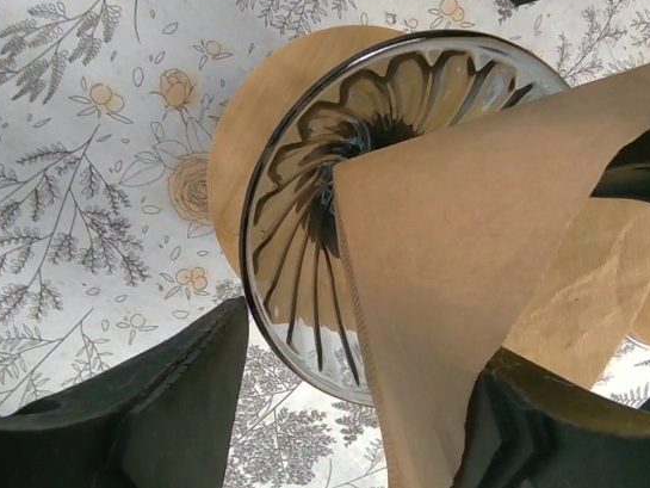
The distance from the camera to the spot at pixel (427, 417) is 11.2 centimetres.
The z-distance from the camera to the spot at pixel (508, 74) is 13.5 centimetres.
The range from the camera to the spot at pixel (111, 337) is 29.7 centimetres.
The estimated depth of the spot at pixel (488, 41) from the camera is 12.7 centimetres.
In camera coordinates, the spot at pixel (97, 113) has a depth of 27.6 centimetres.
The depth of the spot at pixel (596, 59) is 32.6 centimetres.
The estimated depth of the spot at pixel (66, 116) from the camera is 27.3 centimetres.
